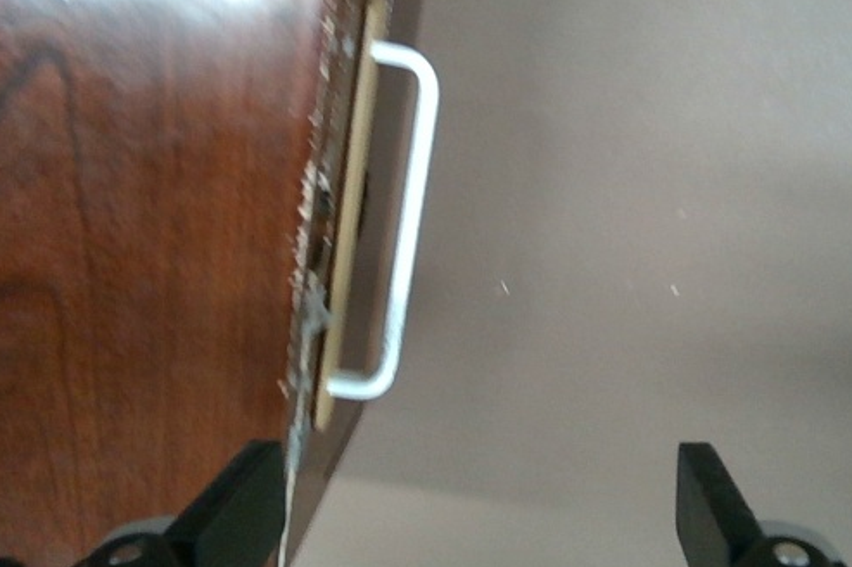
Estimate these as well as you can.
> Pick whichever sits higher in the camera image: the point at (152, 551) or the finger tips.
The finger tips are higher in the camera image.
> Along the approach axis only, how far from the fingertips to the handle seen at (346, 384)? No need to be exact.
Approx. 15 cm.
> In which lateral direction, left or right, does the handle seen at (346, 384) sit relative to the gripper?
Should be left.
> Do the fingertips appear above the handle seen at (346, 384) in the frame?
No.
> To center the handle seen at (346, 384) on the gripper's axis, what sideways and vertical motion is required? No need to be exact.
It's 7 cm left and 3 cm down.
